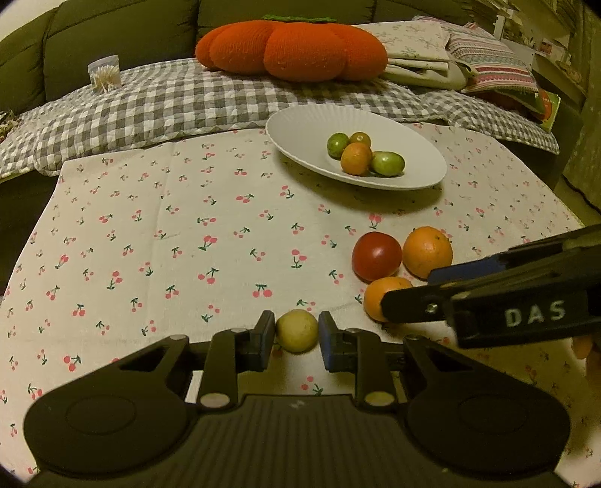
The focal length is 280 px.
Operator: Say the depth of the small orange at pixel (376, 297). Answer in cm. Format: JSON
Robot: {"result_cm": 17.0}
Operator: Looking at this photo, is the red tomato at pixel (376, 255) or the checked blanket at pixel (150, 109) farther from where the picture was taken? Format: JSON
Robot: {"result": "checked blanket"}
Operator: Tell me the distance from the viewpoint to the small yellow fruit at pixel (297, 330). Answer in cm. Format: JSON
Robot: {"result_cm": 15.6}
Operator: I wonder if the surface at (122, 281) is further away from the camera than the orange pumpkin cushion at pixel (293, 49). Format: JSON
Robot: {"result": false}
Operator: how far the checked blanket at pixel (150, 109) from the small orange at pixel (376, 297)
Answer in cm. Format: JSON
Robot: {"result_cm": 39.0}
Operator: the depth at the surface at (486, 339), in cm? Format: JSON
Robot: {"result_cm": 7.9}
